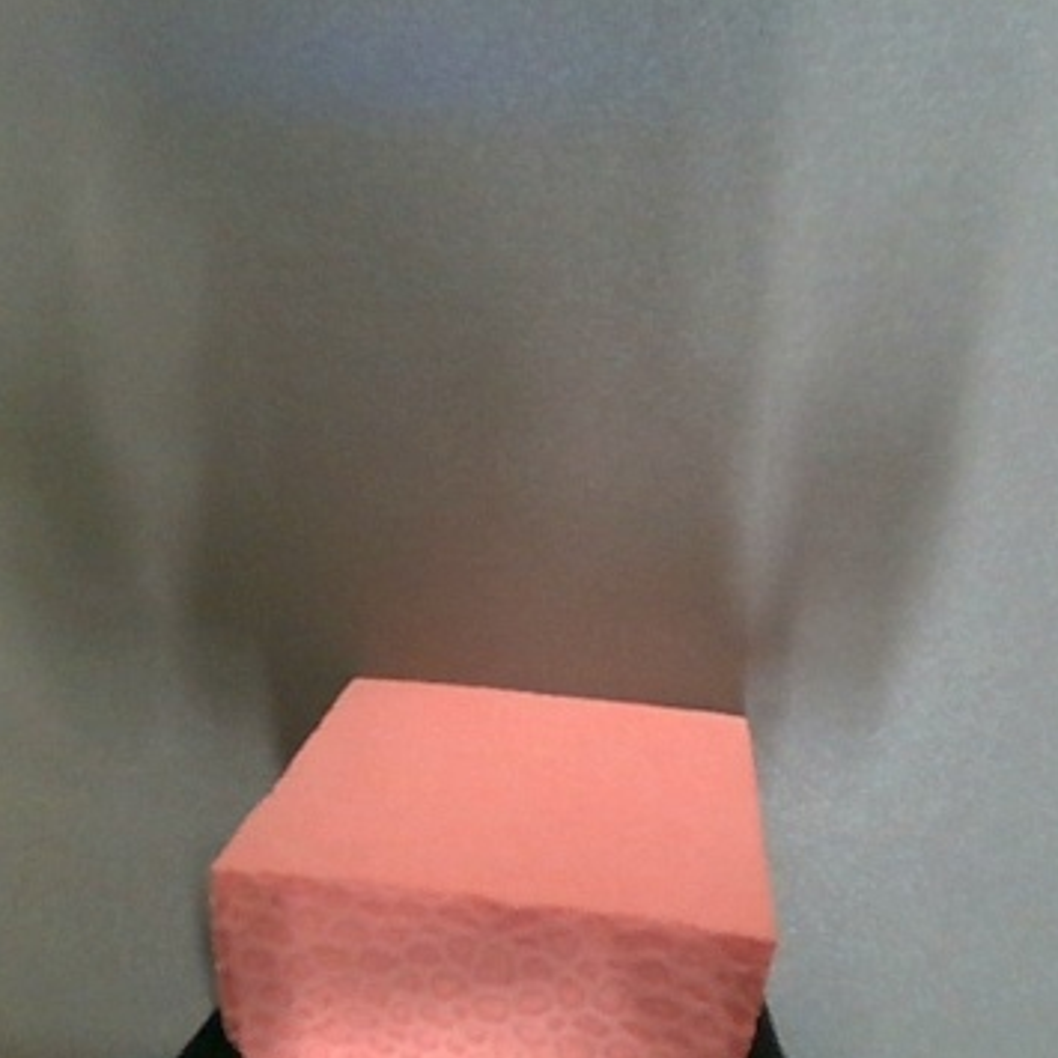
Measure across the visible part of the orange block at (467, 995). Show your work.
True span ≈ 5.7 cm
Opposite edges: (222, 995), (761, 995)
Span in pixels = 761 − 222 = 539 px
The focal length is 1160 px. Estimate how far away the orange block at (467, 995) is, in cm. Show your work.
Depth = focal length × true span ÷ span in pixels = 1160 × 5.7 ÷ 539 = 12.3 cm
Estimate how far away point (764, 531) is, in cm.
16.3
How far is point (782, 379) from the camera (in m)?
0.156
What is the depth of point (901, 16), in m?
0.141
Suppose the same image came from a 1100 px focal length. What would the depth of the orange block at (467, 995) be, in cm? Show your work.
Depth = focal length × true span ÷ span in pixels = 1100 × 5.7 ÷ 539 = 11.6 cm
